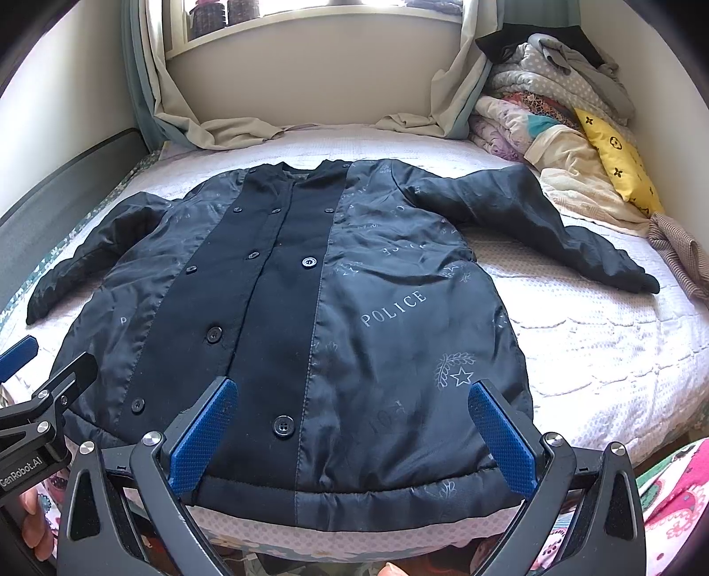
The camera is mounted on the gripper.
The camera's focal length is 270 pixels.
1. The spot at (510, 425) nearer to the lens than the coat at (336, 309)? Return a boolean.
true
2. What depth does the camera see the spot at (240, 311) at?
0.228 m
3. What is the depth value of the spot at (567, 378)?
0.174 m
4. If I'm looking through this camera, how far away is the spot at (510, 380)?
0.154 m
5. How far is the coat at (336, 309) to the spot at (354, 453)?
0.113 m
